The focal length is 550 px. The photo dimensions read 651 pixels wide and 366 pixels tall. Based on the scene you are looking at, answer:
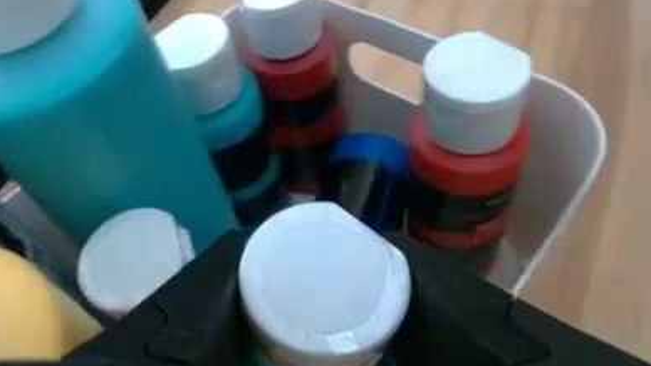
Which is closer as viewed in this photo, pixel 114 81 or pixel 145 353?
pixel 145 353

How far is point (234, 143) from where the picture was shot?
0.184m

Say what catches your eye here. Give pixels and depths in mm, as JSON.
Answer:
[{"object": "white-capped teal bottle", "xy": [322, 299], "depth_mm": 82}, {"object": "white bin", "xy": [557, 178], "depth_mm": 172}]

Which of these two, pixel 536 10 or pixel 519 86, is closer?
pixel 519 86

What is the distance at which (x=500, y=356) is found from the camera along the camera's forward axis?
0.063m

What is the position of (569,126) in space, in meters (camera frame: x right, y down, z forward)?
(0.068, -0.016, 0.161)

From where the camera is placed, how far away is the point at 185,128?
15.0cm

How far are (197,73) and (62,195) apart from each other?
0.186 ft

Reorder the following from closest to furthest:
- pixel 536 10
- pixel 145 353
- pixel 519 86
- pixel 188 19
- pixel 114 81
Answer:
pixel 145 353
pixel 114 81
pixel 519 86
pixel 188 19
pixel 536 10

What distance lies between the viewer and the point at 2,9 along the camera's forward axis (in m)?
0.100

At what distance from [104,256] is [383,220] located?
0.096 meters

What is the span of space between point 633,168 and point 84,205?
21.8 centimetres

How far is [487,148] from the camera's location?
0.151 meters

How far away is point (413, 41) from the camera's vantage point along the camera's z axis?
0.186 metres

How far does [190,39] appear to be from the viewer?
6.51 inches

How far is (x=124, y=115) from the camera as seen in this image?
0.123 metres

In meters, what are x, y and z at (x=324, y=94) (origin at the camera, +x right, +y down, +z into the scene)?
(-0.001, -0.032, 0.200)

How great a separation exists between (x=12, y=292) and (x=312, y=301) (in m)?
0.049
